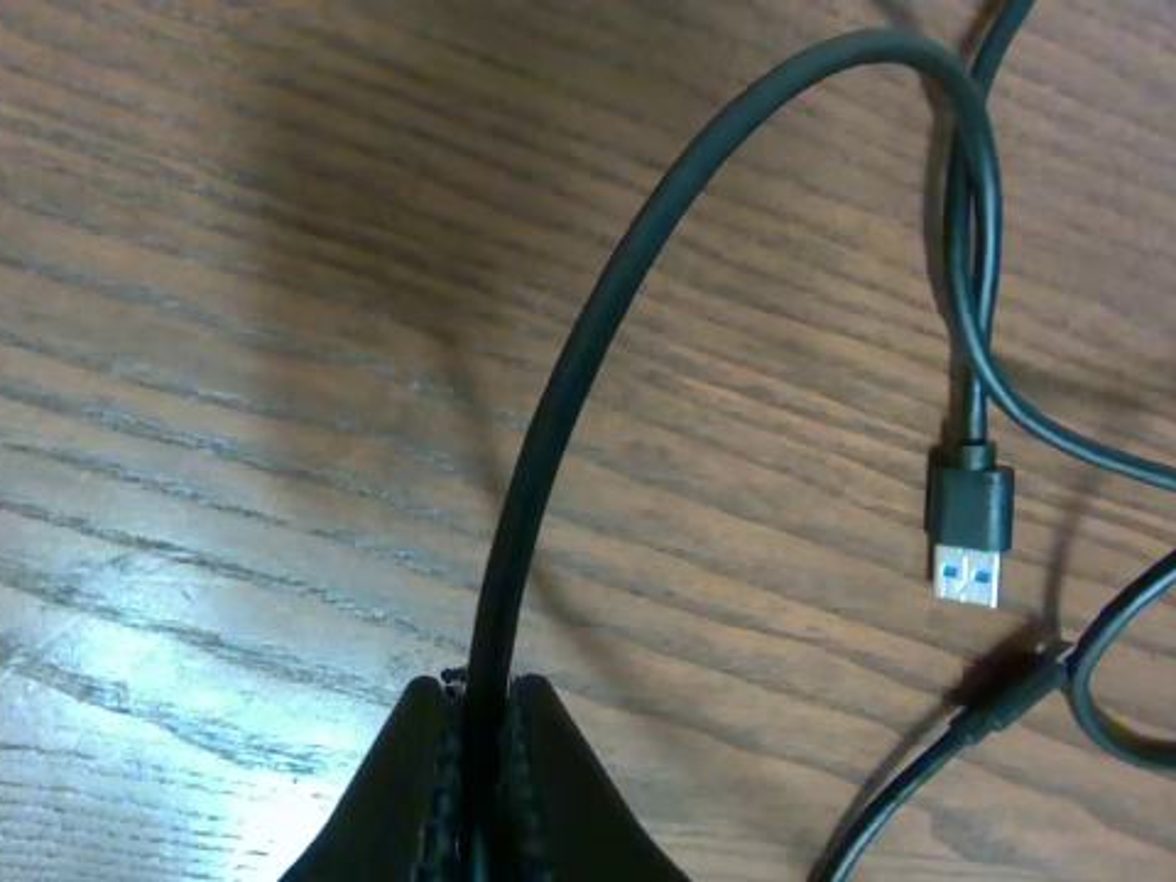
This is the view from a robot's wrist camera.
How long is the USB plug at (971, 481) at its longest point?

My estimate is 1.4 in.

